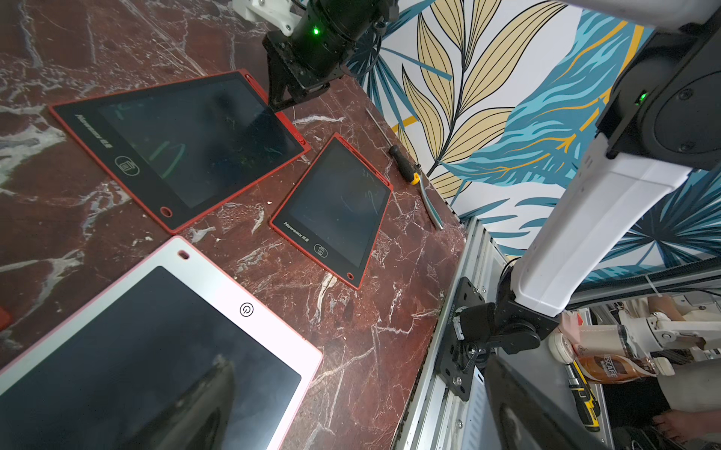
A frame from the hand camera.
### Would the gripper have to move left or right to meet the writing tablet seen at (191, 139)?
left

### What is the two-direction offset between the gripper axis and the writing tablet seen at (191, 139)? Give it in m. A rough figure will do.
left by 0.19 m, then up by 0.04 m

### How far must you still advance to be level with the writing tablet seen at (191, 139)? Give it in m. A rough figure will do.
approximately 0.23 m

